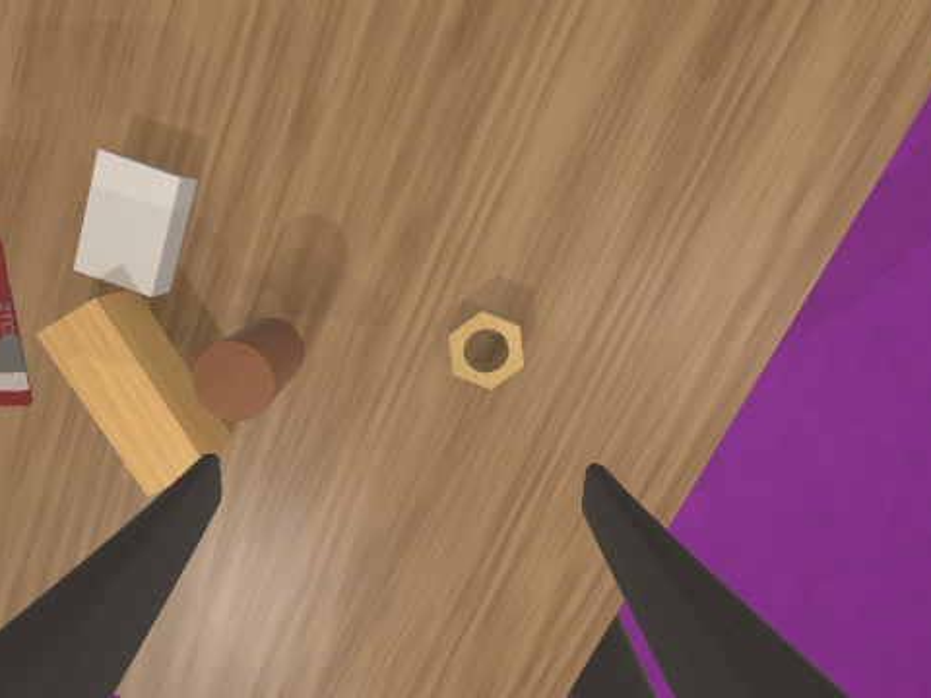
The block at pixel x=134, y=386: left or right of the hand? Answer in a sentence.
Horizontally, the block at pixel x=134, y=386 is offset from the gripper to the left.

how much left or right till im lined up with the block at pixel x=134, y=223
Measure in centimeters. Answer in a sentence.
The off-center distance of the block at pixel x=134, y=223 from the gripper centerline is 12.0 cm left.

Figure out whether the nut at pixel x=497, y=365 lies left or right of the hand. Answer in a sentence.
To bring the tool in line with the nut at pixel x=497, y=365, nudge it right.

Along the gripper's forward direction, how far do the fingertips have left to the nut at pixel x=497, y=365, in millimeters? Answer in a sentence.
In the pointing direction, the distance still to close between the jaws and the nut at pixel x=497, y=365 is 127 mm.

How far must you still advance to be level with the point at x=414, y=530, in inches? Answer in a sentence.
The approach depth from the fingertips to the point at x=414, y=530 is about 5.4 in.

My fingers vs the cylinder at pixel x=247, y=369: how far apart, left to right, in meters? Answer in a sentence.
To be in line with the cylinder at pixel x=247, y=369, the fingertips should slide 0.063 m left.

